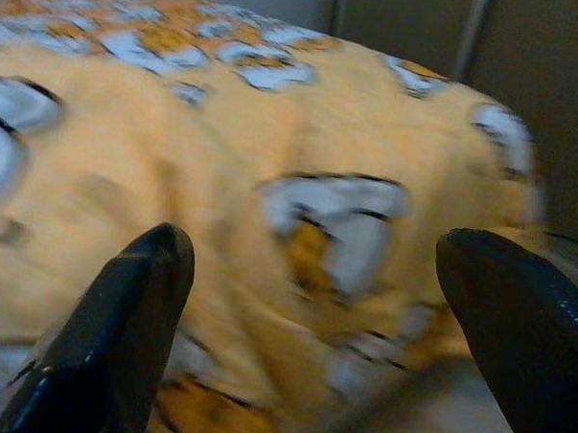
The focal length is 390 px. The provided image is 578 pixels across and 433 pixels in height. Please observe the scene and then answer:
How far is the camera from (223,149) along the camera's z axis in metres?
0.32

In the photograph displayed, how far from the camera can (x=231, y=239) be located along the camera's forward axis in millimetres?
295

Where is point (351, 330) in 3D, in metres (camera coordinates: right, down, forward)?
(0.068, 0.124, 0.428)

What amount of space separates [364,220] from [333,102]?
0.18m

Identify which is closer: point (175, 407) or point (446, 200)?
point (175, 407)

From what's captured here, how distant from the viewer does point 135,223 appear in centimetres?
29.0

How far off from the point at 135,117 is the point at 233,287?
0.17 m

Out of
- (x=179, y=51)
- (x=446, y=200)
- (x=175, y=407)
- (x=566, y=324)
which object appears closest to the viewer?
(x=566, y=324)

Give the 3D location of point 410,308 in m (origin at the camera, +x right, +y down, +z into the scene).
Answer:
(0.144, 0.110, 0.465)

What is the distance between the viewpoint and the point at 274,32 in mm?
802

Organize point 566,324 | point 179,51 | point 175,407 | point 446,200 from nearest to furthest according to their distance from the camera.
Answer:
point 566,324, point 175,407, point 446,200, point 179,51

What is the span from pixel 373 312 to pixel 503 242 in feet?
1.19

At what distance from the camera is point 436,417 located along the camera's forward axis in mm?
778

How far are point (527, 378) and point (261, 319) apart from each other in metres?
0.25

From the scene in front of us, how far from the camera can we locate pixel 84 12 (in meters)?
0.87

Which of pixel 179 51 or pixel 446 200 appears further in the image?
pixel 179 51

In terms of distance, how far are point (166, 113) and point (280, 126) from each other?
0.455ft

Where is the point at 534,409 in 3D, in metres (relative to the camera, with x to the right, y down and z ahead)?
(0.043, 0.034, 0.069)

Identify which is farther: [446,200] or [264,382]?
[446,200]

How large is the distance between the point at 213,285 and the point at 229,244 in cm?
3.5

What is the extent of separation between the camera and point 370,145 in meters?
0.44

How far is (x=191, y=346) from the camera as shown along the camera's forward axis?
0.31 meters

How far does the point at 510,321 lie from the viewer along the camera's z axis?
0.247ft
